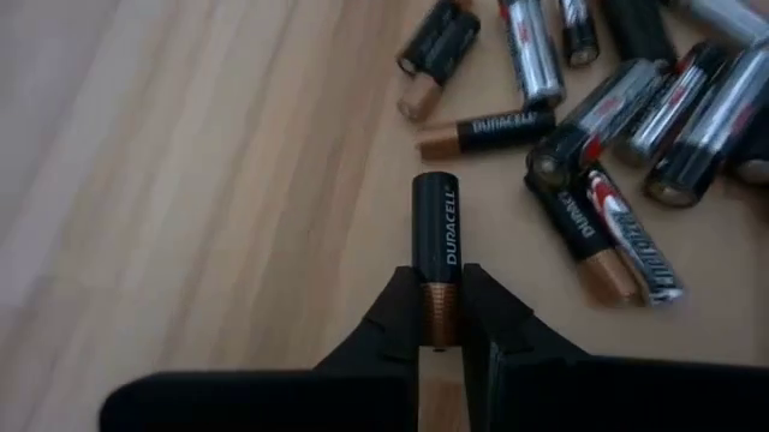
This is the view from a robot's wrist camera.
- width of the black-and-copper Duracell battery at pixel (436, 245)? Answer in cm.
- 1.3 centimetres.
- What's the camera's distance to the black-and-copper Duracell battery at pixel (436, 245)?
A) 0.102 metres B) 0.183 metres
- A)
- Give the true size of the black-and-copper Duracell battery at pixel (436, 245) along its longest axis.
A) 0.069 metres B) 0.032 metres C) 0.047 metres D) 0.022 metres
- C)
